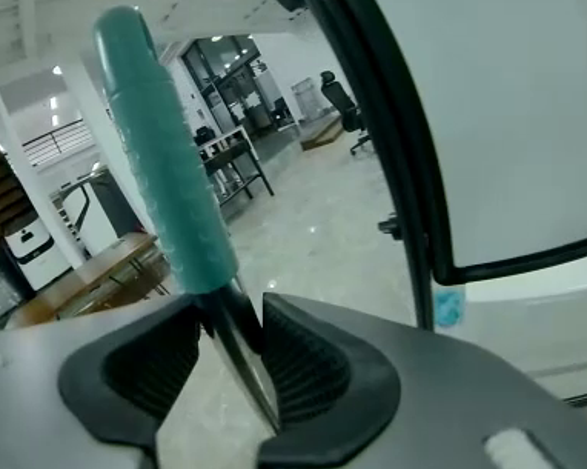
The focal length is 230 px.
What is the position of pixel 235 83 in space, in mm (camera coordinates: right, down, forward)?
(-1126, -3221, 4185)

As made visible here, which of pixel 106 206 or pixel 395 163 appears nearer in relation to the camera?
pixel 395 163

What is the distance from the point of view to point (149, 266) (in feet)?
6.811

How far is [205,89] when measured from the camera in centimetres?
429.8

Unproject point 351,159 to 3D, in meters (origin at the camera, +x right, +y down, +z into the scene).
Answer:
(0.787, -0.956, 3.000)

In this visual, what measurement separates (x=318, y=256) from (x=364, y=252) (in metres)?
0.324

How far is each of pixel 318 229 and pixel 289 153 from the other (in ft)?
9.587

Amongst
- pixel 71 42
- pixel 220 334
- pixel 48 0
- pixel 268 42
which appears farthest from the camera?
pixel 268 42

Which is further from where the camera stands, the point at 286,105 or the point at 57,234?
the point at 286,105

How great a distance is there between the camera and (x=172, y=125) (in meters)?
0.064

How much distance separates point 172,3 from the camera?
5.465 ft

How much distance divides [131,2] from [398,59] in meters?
3.034

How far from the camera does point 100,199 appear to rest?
75.05 inches

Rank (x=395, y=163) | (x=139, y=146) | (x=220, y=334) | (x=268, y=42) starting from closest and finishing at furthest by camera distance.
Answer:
1. (x=139, y=146)
2. (x=220, y=334)
3. (x=395, y=163)
4. (x=268, y=42)

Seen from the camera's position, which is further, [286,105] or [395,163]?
[286,105]

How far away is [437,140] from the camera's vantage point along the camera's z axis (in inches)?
5.65

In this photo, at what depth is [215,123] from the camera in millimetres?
4730

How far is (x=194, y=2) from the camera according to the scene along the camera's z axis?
1.823 m

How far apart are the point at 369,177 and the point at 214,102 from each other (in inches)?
159.64

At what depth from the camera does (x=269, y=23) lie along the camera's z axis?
347.7 cm

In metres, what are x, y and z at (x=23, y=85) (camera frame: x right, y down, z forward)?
(-6.288, -3.215, 2.325)

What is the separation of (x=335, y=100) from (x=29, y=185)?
3.624 metres

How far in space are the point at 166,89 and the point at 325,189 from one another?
2585mm
